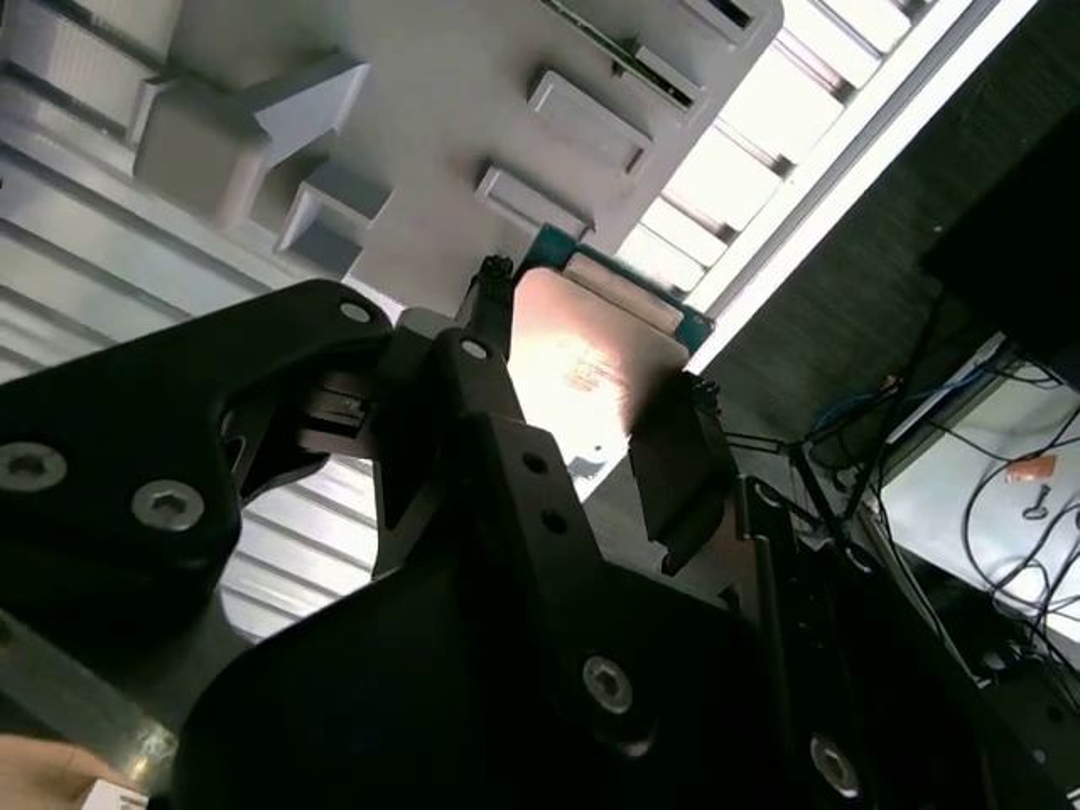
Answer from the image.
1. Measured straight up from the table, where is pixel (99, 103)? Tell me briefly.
Its height is 0.0 centimetres.
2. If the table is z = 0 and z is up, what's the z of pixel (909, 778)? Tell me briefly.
Its height is 27.5 centimetres.
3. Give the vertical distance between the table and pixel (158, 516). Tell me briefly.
Its height is 27.7 centimetres.
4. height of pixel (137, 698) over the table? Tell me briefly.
Its height is 29.0 centimetres.
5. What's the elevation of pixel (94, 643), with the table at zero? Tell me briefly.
It's 28.6 centimetres up.
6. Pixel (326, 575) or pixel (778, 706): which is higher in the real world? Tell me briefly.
It's pixel (778, 706).
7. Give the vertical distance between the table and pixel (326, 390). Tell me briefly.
Its height is 23.7 centimetres.
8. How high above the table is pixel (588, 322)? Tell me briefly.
Its height is 19.2 centimetres.
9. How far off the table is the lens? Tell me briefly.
It's 32.1 centimetres up.
